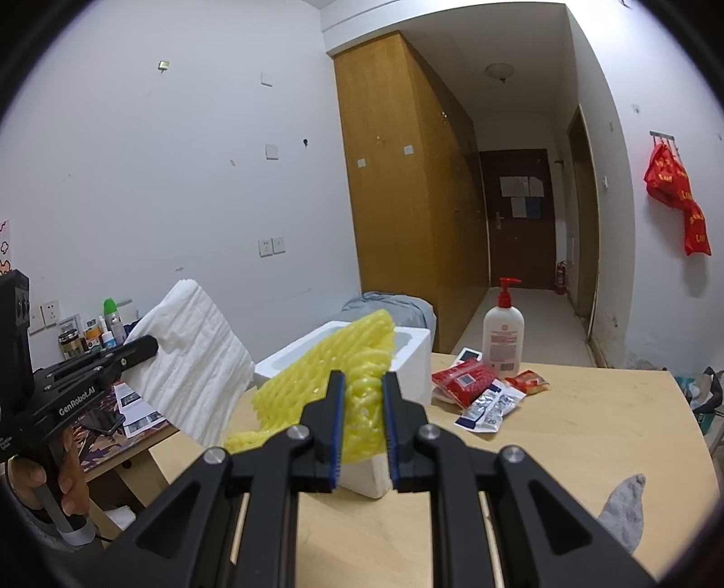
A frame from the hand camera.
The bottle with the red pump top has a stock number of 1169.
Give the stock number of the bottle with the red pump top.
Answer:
The stock number of the bottle with the red pump top is 1169.
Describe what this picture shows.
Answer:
A dark gripper holds a piece of yellow foam netting over a light wooden table with a white box, a pump bottle and some packets, while a second hand-held gripper on the left holds a white cloth or tissue in a room with a tall wooden cabinet and a dark door.
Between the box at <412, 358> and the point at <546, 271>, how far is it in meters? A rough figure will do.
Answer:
4.1 metres
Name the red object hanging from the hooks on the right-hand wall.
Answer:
It looks like a red plastic bag with yellowish printing on it.
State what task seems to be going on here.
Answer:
Someone seems to be using hand-held grippers to pick up and move soft items, such as yellow foam netting and a white sheet, around a white box on the table.
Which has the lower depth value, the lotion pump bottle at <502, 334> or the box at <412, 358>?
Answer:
the box
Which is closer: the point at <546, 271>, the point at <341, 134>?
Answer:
the point at <341, 134>
